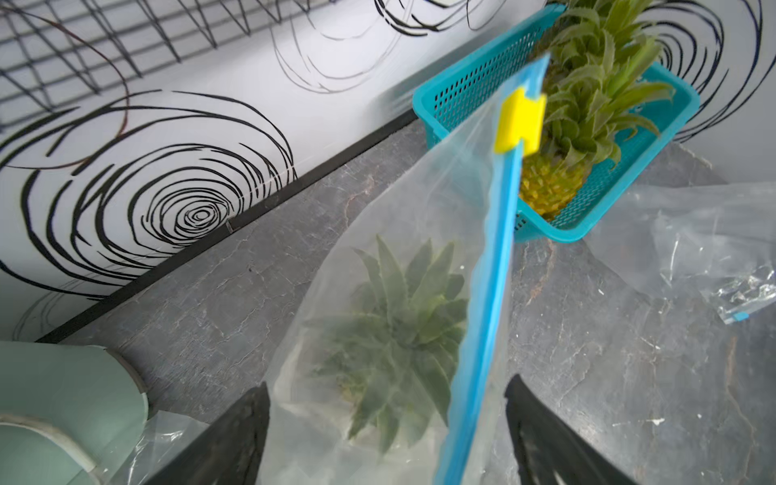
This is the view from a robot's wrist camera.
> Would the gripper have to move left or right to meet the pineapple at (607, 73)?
Going by the photo, right.
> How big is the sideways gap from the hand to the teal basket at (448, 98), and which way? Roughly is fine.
It's 94 millimetres right.
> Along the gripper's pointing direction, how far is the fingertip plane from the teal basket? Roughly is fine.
The teal basket: 385 millimetres.
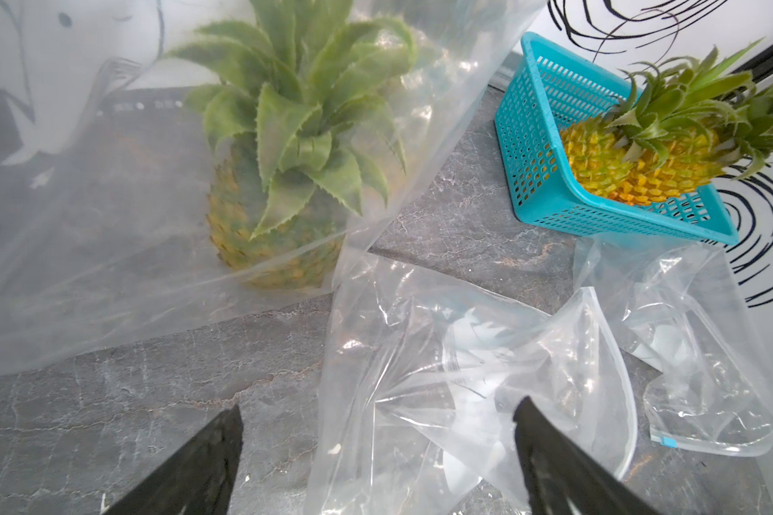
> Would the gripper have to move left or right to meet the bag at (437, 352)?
Going by the photo, right.
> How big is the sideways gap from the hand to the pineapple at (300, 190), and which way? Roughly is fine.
It's 32 millimetres left.
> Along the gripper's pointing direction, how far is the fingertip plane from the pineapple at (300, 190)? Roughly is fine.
The pineapple at (300, 190): 61 millimetres.
